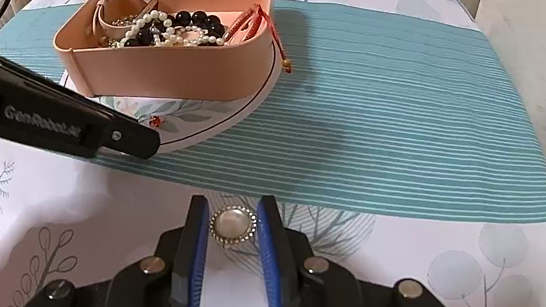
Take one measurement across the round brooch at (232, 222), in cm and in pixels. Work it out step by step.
Actual size ~ 1.6 cm
Edge pixels: (226, 206), (240, 243)
Size in the image = sqrt((240 - 226)**2 + (243 - 206)**2) = 40 px
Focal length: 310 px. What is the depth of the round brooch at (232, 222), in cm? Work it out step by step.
Depth = focal length * actual size / size in the image = 310 * 1.6 / 40 = 12.4 cm
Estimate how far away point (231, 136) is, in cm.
20.4
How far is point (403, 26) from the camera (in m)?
0.28
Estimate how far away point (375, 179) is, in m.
0.17
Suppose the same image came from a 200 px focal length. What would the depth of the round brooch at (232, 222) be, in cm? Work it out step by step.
Depth = focal length * actual size / size in the image = 200 * 1.6 / 40 = 8.0 cm
